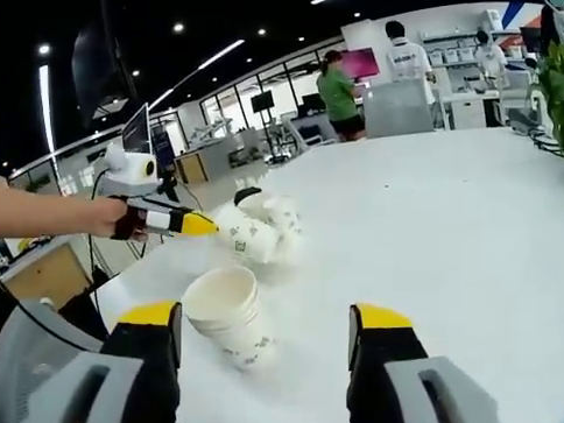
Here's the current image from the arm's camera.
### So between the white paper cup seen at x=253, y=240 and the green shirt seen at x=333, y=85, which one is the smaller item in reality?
The white paper cup.

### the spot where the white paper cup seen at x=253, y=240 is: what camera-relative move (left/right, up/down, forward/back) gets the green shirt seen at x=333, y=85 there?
734 millimetres left, 1117 millimetres down and 1959 millimetres back.

